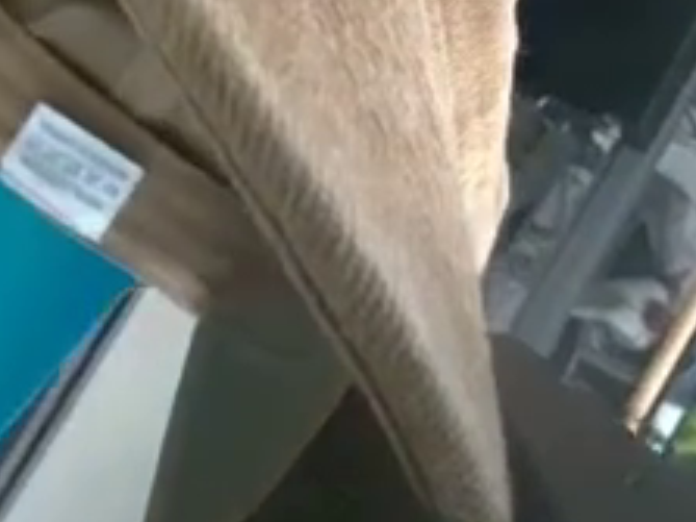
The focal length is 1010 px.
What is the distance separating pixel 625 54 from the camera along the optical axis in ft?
7.137

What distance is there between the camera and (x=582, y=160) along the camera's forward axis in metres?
2.723

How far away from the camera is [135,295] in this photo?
0.361 m

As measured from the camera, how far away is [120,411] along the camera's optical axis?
380mm

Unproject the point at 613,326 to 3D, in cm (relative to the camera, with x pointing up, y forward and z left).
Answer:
(-17.9, 282.0, -73.6)

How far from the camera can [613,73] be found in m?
2.184

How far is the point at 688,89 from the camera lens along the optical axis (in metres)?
2.346

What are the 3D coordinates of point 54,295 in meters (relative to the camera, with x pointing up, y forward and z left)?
(-0.009, 0.263, 0.076)

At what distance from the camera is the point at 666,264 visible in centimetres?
280.5

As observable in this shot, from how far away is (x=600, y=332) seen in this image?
282.5 cm

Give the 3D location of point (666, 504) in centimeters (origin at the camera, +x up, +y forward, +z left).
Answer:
(-1.6, 6.9, -2.1)

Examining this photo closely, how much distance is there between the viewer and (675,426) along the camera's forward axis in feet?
7.988
